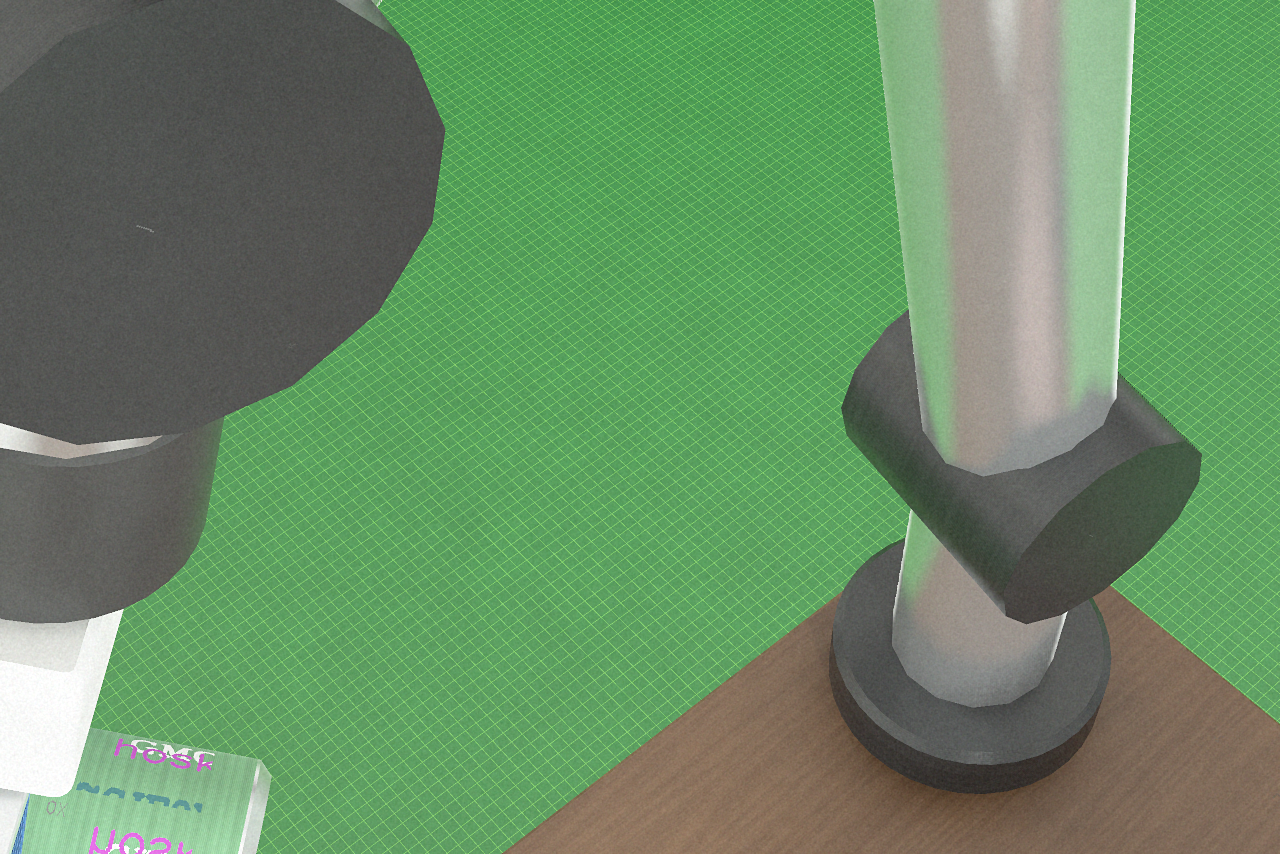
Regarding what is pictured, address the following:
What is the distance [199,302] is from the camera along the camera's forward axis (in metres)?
0.327

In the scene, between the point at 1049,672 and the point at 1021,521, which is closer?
the point at 1021,521

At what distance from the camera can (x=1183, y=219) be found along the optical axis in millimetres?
2102

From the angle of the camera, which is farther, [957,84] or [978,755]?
[978,755]

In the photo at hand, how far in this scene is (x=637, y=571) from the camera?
1820 millimetres

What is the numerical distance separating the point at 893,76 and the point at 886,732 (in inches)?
14.57

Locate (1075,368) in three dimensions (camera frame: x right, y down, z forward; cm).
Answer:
(14.7, -2.0, 63.6)

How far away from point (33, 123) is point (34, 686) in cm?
16.9

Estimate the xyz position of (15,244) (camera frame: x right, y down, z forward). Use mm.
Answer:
(-98, -29, 297)

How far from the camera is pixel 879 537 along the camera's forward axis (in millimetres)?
1841

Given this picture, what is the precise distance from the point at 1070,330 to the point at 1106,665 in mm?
272

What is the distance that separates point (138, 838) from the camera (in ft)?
1.725

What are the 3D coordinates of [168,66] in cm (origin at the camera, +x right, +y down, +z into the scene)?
(-7.2, -5.5, 28.9)

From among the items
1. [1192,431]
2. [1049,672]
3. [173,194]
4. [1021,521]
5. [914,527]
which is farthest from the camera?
[1192,431]

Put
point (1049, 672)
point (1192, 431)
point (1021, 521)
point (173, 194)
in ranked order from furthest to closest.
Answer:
point (1192, 431) → point (1049, 672) → point (1021, 521) → point (173, 194)

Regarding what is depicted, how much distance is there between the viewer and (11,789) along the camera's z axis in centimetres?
44.4

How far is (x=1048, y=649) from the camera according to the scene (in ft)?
2.653

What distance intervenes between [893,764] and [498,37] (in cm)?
162.3

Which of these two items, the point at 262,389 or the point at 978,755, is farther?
the point at 978,755

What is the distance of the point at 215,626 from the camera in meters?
1.788

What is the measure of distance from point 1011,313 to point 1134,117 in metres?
1.699

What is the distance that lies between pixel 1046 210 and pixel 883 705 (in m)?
0.326

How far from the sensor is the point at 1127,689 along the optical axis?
0.871 metres
